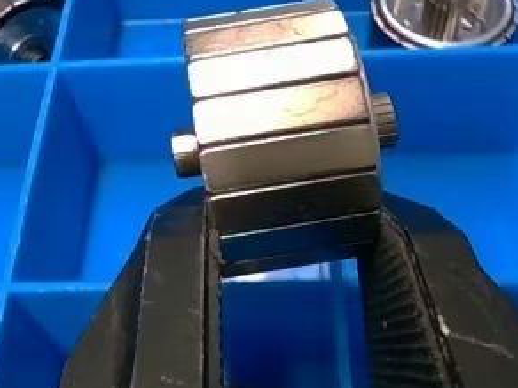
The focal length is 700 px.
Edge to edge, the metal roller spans 1.2 inches.
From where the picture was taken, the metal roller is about 3.4 inches away.
